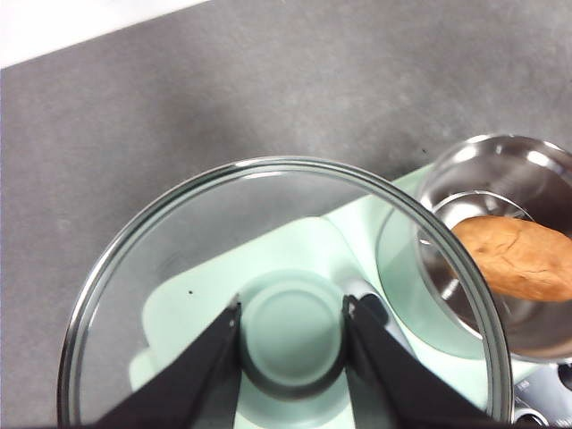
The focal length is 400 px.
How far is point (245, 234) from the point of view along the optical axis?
391 millimetres

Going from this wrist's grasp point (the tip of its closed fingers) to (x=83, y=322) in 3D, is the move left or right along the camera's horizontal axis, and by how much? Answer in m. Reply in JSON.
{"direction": "left", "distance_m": 0.074}

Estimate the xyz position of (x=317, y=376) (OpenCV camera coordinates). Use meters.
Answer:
(0.006, 0.041, 0.103)

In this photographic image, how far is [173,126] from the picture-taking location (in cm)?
43.4

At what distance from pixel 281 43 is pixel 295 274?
0.427 metres

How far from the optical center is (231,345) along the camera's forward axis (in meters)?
0.098

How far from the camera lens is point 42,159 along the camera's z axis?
1.353 feet

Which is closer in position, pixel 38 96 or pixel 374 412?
pixel 374 412

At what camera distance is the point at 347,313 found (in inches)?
4.28

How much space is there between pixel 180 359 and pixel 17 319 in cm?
35.8

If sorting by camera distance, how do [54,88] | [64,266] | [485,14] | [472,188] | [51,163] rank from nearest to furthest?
[472,188]
[64,266]
[51,163]
[54,88]
[485,14]

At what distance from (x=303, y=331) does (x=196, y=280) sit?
0.210 m

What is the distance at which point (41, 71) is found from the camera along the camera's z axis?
1.461 ft

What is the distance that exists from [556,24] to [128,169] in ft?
1.820

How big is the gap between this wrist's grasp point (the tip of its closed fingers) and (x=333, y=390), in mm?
24

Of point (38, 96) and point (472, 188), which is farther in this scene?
point (38, 96)

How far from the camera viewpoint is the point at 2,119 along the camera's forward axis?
423 millimetres

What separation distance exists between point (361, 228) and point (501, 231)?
0.362 feet

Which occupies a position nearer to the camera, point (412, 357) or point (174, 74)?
point (412, 357)

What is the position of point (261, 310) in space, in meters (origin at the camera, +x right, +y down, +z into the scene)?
(-0.008, 0.025, 0.107)

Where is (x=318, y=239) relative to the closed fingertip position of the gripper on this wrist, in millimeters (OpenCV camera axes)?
(19, -11, 191)

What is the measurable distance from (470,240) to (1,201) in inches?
16.60

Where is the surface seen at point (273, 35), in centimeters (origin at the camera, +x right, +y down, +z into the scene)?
(-2.2, -21.3, 48.4)

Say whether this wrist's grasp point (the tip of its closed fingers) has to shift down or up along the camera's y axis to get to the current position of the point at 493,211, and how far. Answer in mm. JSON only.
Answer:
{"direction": "up", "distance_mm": 32}

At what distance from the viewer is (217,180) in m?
0.163

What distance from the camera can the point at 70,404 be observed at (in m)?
0.134

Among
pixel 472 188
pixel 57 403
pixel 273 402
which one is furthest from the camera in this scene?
pixel 472 188
